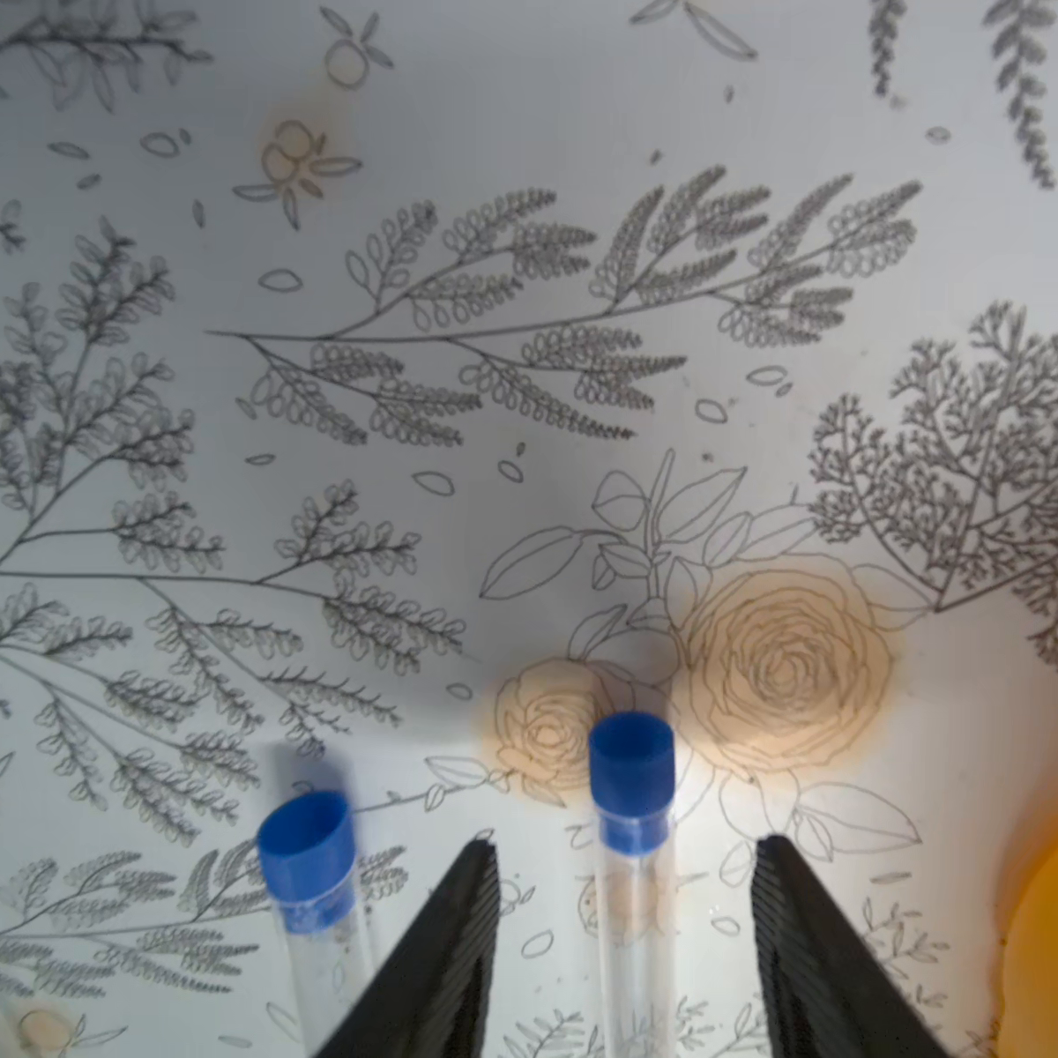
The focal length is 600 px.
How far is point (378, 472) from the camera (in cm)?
10.1
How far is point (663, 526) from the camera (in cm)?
10.2
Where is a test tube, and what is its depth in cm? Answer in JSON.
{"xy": [630, 743], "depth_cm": 10.3}
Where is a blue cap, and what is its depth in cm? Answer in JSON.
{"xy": [307, 846], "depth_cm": 10.4}
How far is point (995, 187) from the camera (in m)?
0.088
